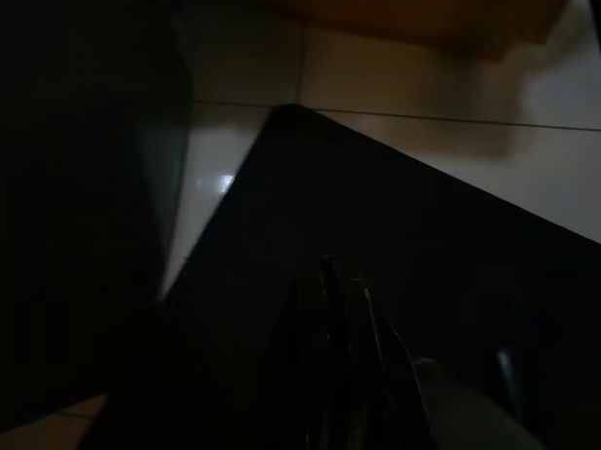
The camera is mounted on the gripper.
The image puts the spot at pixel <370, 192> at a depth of 64.5 cm.
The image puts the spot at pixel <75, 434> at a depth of 59.5 cm.
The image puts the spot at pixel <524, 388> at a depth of 56.7 cm.
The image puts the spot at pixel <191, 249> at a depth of 63.0 cm.
